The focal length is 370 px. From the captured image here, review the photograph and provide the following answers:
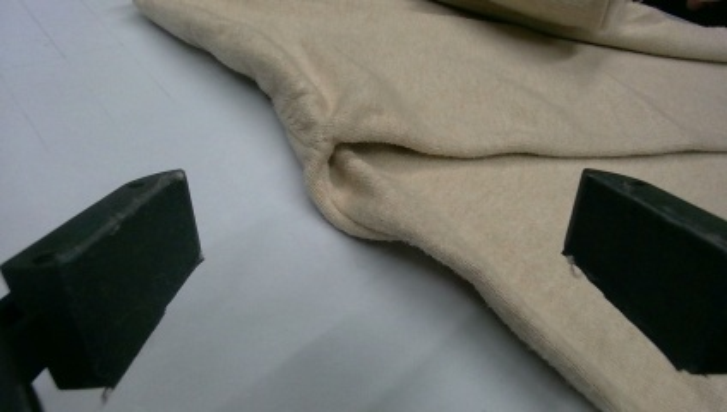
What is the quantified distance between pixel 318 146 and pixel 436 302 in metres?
0.08

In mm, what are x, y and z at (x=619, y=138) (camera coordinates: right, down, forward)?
(150, -40, 216)

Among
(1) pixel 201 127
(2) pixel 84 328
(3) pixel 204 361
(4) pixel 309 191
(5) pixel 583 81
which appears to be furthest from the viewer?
(5) pixel 583 81

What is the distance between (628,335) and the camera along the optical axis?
14.5cm

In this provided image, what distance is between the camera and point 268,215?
163mm

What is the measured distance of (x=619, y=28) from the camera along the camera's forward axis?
0.928ft

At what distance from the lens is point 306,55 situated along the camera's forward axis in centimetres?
21.8

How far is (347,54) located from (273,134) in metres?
0.07

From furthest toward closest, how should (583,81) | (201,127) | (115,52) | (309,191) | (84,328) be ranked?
(583,81) → (115,52) → (201,127) → (309,191) → (84,328)

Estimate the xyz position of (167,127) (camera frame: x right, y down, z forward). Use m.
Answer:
(-0.100, -0.040, 0.187)

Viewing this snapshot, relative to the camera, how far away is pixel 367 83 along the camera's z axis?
0.19 metres

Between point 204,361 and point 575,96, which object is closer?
point 204,361

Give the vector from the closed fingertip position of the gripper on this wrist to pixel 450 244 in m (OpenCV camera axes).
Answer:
(0.028, 0.019, 0.032)

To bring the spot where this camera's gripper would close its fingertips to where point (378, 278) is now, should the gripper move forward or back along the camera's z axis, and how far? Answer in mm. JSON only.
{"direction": "forward", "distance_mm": 43}

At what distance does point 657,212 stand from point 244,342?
12.1 cm

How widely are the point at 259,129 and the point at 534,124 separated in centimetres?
15.3

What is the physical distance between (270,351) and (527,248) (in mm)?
116

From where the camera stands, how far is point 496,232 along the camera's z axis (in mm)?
168

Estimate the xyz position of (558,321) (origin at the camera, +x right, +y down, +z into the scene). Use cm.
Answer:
(7.7, 4.6, 14.7)

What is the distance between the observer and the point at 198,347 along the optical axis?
124 mm

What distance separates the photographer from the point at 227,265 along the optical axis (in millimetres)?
145

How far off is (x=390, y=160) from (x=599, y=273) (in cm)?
11.5

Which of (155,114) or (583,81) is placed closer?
(155,114)

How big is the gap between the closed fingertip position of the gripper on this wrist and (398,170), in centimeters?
7.2

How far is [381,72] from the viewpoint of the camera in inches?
8.82

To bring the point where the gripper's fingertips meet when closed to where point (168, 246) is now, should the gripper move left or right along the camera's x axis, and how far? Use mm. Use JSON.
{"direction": "left", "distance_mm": 45}
